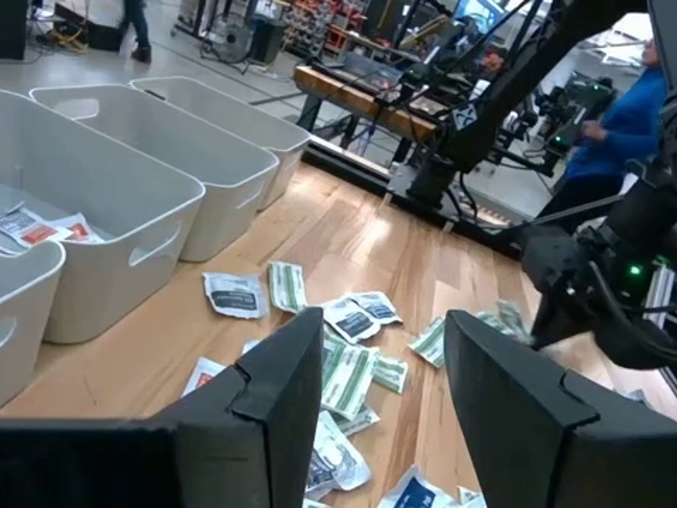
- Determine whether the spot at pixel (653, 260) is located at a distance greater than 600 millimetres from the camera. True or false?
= False
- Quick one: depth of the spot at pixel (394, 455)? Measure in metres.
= 0.300
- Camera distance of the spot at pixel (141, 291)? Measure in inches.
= 12.5
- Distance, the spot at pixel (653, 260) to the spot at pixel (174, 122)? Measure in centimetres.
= 48.5
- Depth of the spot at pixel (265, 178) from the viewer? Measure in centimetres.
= 44.7
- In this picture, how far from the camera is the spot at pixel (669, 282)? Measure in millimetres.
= 401
